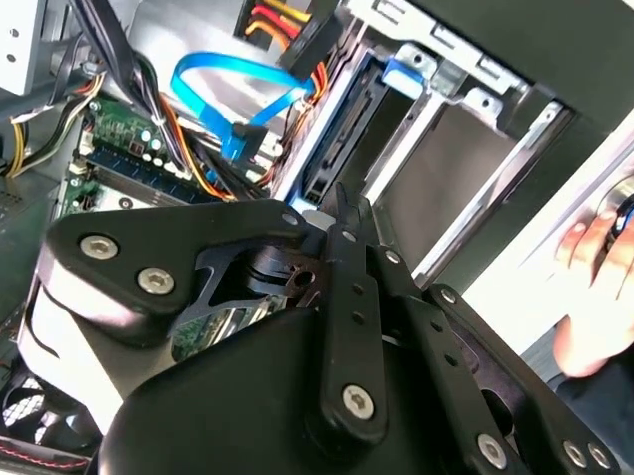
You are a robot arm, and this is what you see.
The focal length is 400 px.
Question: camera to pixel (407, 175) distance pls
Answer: 32.4 cm

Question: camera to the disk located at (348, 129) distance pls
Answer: 18.0 cm

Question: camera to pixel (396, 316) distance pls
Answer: 10.5 cm

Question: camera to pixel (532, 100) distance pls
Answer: 15.8 cm

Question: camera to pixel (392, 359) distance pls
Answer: 9.1 cm

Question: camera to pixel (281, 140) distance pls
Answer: 26.2 cm

